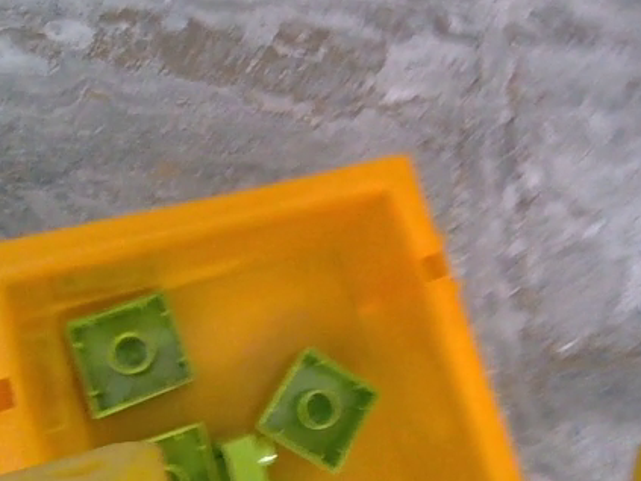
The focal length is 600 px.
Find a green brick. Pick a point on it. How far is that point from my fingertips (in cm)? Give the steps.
Where the fingertips would meet: pixel (397, 476), depth ~ 9.3 cm
Green brick: pixel (128, 349), depth ~ 19.1 cm
Ahead = object depth - fingertip depth = 19.1 - 9.3 = 9.8 cm
Right of the fingertips ~ -8.6 cm
Down from the fingertips ~ -0.4 cm
Total distance = sqrt(ahead**2 + right**2 + down**2) = sqrt(9.8**2 + (-8.6)**2 + (-0.4)**2) = 13.0 cm
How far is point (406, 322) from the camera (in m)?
0.186
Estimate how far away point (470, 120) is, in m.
0.277
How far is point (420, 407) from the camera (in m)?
0.195
